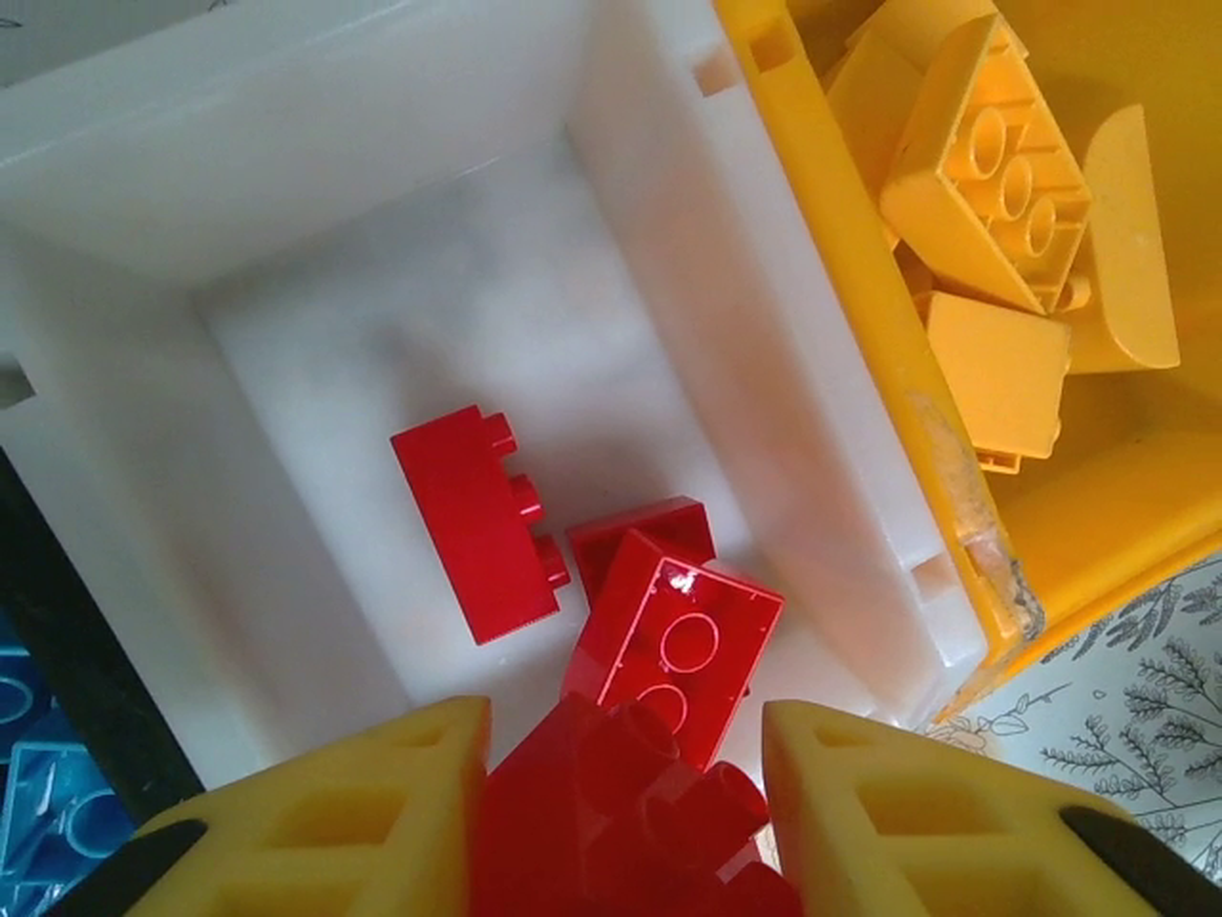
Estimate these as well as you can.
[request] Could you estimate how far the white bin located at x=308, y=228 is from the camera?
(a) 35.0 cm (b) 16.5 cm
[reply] (b) 16.5 cm
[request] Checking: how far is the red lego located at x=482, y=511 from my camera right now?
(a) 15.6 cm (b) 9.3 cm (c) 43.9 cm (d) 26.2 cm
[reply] (a) 15.6 cm
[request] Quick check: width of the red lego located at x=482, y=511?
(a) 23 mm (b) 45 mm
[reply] (a) 23 mm
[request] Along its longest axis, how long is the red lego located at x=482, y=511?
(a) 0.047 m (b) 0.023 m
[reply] (a) 0.047 m
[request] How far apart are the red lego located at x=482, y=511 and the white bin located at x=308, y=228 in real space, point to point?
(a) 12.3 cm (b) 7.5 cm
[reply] (b) 7.5 cm
